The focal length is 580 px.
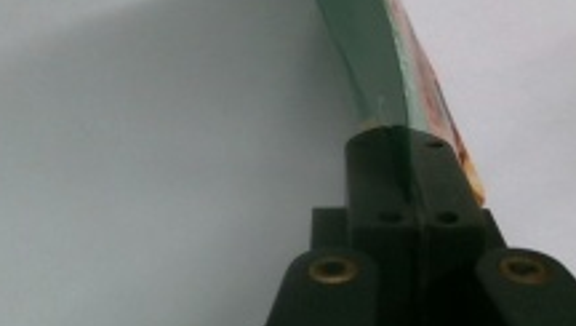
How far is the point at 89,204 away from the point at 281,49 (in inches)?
4.02

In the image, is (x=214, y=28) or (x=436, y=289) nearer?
(x=436, y=289)

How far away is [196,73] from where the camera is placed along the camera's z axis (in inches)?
9.48

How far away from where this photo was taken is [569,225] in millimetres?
297

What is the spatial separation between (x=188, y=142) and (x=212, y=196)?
23mm

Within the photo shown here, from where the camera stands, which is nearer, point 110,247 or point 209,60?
point 110,247

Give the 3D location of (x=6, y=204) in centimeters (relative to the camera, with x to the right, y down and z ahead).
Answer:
(-9.7, 1.4, 21.0)

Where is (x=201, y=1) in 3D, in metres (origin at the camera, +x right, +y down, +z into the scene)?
(-0.036, -0.069, 0.247)

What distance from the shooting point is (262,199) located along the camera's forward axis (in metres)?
0.24

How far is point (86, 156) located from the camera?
22.1 cm

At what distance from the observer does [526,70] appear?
1.001 ft

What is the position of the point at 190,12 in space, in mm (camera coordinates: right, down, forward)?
(-40, -63, 244)

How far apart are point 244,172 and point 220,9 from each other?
7.1cm

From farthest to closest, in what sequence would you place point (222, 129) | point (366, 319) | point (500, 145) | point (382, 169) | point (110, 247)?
point (500, 145)
point (222, 129)
point (110, 247)
point (382, 169)
point (366, 319)

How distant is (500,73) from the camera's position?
298mm

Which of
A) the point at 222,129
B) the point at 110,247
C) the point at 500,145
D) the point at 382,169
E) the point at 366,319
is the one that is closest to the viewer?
the point at 366,319

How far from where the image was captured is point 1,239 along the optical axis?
0.21m

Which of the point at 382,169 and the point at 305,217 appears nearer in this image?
the point at 382,169

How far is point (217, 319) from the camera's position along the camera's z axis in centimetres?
22.7

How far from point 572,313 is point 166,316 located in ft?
0.59

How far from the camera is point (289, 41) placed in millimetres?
258

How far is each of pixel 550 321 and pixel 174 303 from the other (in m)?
0.18

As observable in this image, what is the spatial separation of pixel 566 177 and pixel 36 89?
25.9cm
